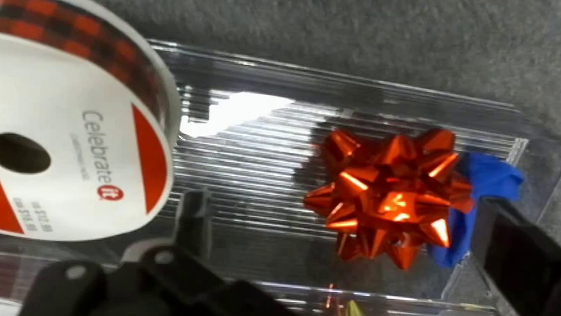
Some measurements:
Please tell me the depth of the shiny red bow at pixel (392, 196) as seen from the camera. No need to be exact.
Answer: 7 inches
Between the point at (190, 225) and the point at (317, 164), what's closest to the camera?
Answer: The point at (190, 225)
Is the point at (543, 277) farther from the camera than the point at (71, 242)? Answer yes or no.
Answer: No
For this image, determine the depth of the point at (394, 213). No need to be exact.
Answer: 8 inches
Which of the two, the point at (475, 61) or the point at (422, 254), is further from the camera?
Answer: The point at (422, 254)
